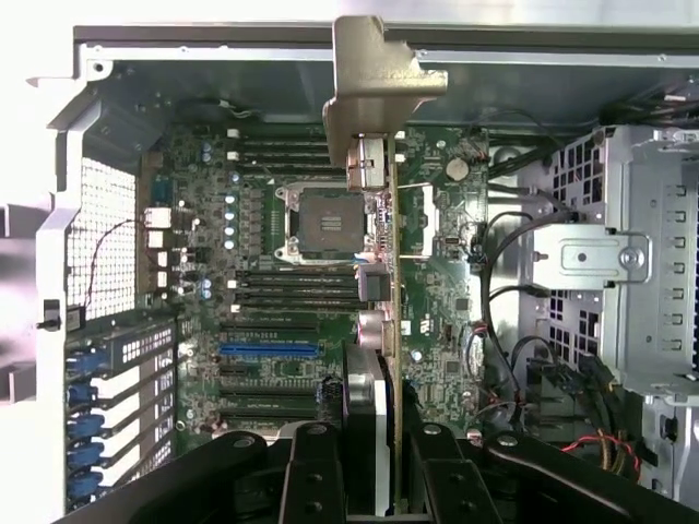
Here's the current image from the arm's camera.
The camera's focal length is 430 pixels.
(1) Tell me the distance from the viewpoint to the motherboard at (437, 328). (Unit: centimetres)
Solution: 39.5 cm
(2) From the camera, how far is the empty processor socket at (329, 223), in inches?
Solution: 15.5 in
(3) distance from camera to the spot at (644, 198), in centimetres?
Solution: 31.2 cm
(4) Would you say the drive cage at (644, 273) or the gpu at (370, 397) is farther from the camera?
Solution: The drive cage
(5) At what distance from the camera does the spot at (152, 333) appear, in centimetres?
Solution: 35.1 cm
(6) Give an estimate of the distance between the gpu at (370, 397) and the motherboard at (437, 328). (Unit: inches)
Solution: 11.3 in
